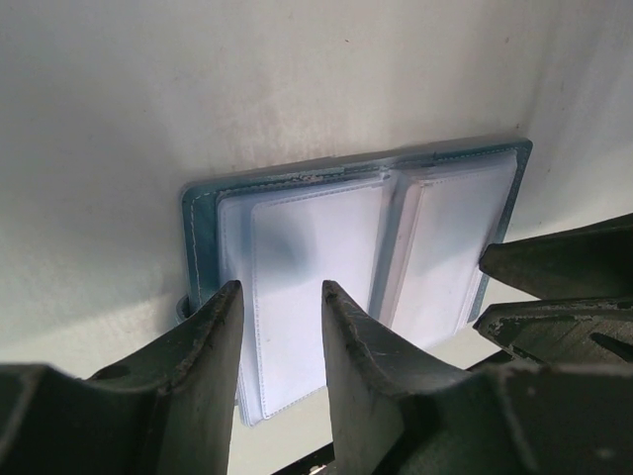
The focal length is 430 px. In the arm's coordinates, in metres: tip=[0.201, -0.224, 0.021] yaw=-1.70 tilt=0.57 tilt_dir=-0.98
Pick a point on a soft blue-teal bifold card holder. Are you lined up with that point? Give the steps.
Soft blue-teal bifold card holder: pixel (377, 222)
Going straight down, the gripper lands at: (273, 280)
Gap right in the image ≈ 0.046 m
Gap up in the image ≈ 0.012 m
Image right, in the arm's axes = (cos(yaw), sin(yaw)) = (cos(-1.70), sin(-1.70)) = (-0.129, -0.992)
Image up, in the arm's axes = (-sin(yaw), cos(yaw)) = (0.992, -0.129)
Move = gap right * image right + gap up * image up = 0.046 * (-0.129, -0.992) + 0.012 * (0.992, -0.129) = (0.006, -0.047) m
New position = tip + move = (0.201, -0.224) + (0.006, -0.047) = (0.207, -0.271) m
Distance to move = sqrt(0.006^2 + (-0.047)^2) = 0.047 m
Lined up (within 0.02 m)? 0.047 >= 0.02, so no
